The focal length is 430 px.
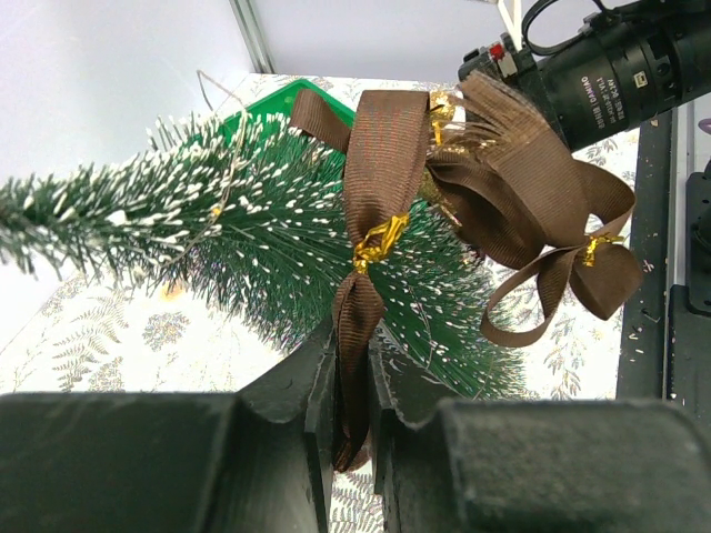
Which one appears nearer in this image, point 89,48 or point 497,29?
point 89,48

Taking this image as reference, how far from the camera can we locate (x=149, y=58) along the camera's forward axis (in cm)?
66.7

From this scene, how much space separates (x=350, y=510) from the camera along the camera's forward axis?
0.378 m

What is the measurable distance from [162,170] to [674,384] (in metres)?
0.461

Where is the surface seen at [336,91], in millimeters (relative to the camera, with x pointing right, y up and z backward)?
(-38, 323, -778)

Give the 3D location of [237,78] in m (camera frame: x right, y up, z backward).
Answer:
(-0.238, 0.381, -0.853)

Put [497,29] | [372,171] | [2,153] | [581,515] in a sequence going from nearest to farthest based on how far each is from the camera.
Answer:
[581,515]
[372,171]
[2,153]
[497,29]

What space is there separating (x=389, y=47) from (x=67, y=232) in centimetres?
78.9

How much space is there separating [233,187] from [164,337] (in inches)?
18.95

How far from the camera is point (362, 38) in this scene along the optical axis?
2.515 ft

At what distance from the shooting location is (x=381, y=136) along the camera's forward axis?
11.4cm

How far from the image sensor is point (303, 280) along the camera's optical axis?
5.19 inches

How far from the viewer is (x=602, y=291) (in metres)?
0.154

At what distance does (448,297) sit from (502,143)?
6.2 cm

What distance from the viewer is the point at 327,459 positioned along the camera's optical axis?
0.097 meters

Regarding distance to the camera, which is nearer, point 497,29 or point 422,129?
point 422,129

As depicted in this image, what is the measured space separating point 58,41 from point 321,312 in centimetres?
62.4

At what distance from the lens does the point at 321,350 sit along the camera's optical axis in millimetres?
109

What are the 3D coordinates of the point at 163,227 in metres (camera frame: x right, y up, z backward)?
(-0.042, 0.009, -0.094)

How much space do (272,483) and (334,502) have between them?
378 millimetres

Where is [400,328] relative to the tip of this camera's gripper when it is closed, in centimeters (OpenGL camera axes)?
(1.8, -0.2, -1.2)

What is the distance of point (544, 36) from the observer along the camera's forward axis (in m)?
0.647

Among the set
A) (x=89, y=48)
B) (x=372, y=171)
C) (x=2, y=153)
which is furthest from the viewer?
(x=89, y=48)

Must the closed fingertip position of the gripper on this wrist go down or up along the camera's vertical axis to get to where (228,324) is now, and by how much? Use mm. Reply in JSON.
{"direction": "down", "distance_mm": 46}

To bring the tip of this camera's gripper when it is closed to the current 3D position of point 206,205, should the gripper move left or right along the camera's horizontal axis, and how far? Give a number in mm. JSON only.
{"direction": "left", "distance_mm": 33}

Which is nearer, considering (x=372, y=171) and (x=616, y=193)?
(x=372, y=171)

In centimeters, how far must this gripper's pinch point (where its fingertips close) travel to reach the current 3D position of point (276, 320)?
2.6
